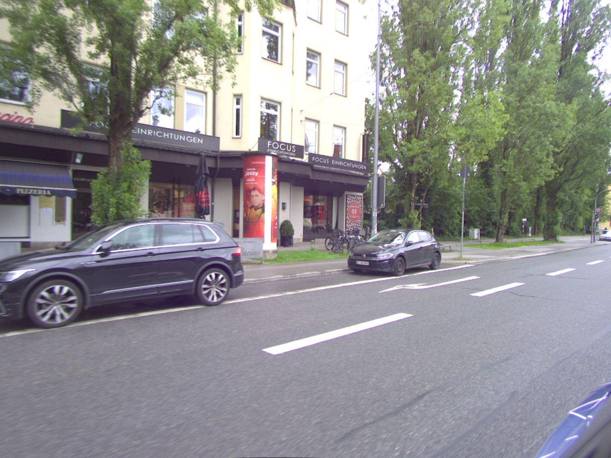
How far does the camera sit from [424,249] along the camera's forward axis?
13.1m

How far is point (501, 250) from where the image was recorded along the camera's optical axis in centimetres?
2318

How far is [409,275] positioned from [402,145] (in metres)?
9.32

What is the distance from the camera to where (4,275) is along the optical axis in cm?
520

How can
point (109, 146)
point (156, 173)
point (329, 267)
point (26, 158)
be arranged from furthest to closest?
point (156, 173)
point (26, 158)
point (329, 267)
point (109, 146)

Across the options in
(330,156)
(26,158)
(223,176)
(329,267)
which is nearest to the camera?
(329,267)

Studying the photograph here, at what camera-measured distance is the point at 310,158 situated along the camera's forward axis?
23.1 metres

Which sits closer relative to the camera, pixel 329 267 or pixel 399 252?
pixel 399 252

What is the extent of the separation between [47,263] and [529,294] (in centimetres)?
933

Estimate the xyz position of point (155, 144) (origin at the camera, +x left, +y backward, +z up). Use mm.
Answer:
(6764, -16661, 3702)

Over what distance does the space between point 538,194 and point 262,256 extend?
5273 cm

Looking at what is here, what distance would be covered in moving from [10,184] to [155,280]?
9.67 m

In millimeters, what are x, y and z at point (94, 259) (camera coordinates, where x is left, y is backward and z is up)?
(3313, -5738, -468)

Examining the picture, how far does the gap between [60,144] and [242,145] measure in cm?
852

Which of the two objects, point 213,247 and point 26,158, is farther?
point 26,158

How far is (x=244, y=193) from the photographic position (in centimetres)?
1504

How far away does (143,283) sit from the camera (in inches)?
247

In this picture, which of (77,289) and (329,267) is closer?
(77,289)

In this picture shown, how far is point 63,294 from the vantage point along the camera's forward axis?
19.3 ft

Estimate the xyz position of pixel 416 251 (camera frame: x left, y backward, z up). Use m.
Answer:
(-3.58, -12.68, -0.71)

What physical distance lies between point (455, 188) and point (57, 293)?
34678mm

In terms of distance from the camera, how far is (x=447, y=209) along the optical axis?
1384 inches

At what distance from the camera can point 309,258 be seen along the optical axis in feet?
49.7
